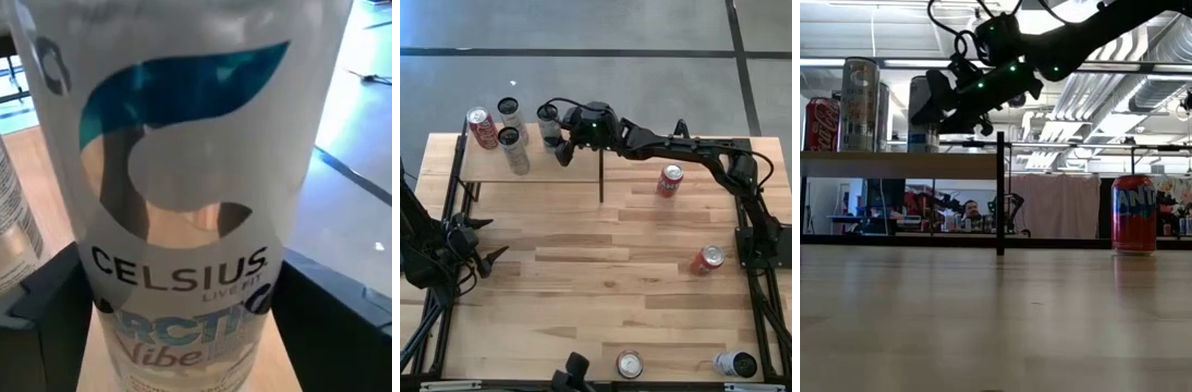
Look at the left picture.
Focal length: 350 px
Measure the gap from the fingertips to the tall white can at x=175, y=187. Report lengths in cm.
Approx. 5.5 centimeters

